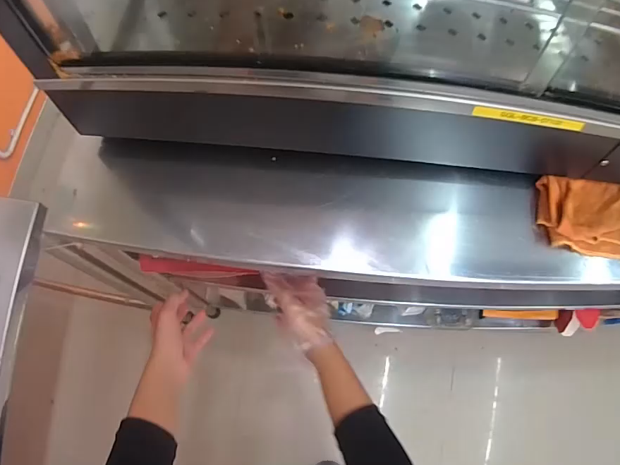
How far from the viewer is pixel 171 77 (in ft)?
1.098

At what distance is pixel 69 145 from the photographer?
1.451 meters

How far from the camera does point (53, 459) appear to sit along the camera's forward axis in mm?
1074

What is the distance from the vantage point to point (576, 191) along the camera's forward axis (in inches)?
16.57

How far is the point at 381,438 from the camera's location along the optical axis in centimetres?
42.0

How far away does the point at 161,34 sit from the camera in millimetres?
345

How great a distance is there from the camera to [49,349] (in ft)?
3.627

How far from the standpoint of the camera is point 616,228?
1.360ft
